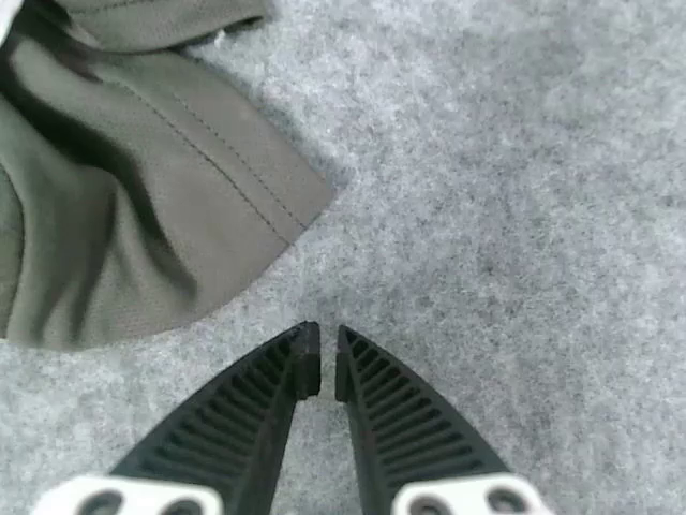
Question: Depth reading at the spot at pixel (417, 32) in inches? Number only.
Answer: 5.6

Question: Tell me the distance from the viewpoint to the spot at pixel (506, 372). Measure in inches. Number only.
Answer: 5.3

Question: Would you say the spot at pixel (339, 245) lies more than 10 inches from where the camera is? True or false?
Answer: false

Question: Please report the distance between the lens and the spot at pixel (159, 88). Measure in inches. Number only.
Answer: 5.0

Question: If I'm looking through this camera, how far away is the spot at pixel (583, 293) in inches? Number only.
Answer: 5.4

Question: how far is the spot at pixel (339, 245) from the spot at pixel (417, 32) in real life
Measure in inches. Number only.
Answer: 2.6

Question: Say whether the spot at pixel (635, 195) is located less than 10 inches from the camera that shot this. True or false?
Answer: true

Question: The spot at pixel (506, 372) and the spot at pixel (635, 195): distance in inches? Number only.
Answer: 2.5

